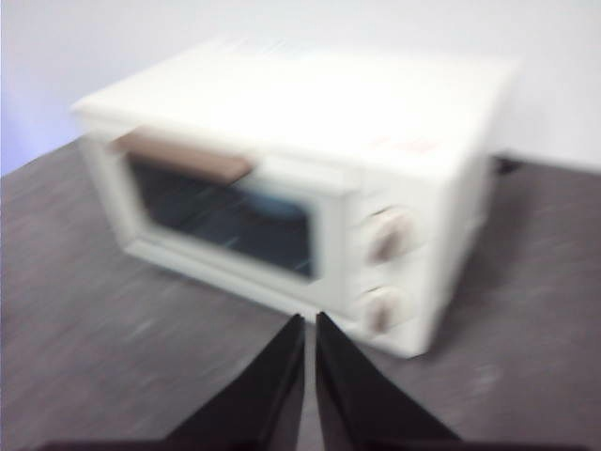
<question>How far off is the point at (567, 360) from whoever took this picture?</question>
<answer>38 cm</answer>
<question>How far off is the point at (285, 162) from whoever took this picture?</question>
<answer>31 cm</answer>
<question>How far off is the point at (144, 141) from whoever took this picture?</question>
<answer>36 cm</answer>
<question>How far off is the point at (328, 322) from whoever took this picture?</question>
<answer>11 cm</answer>
